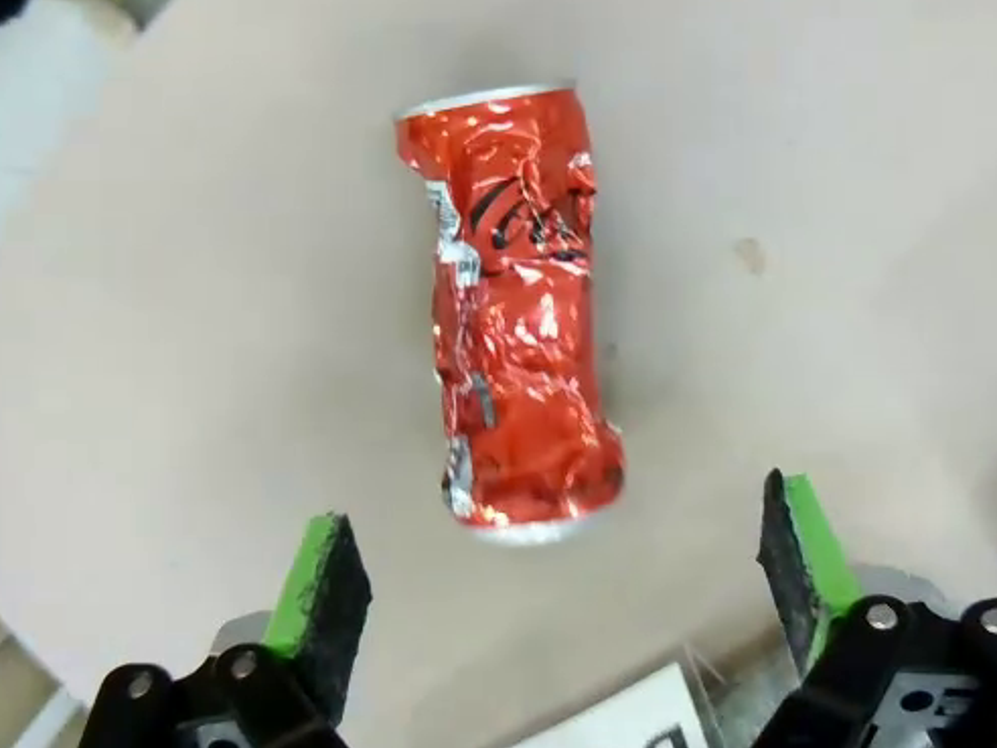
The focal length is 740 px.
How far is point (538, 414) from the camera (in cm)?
19.5
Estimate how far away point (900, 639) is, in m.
0.087
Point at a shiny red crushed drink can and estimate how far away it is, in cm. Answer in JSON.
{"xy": [501, 157], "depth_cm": 17.5}
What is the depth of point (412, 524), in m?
0.252
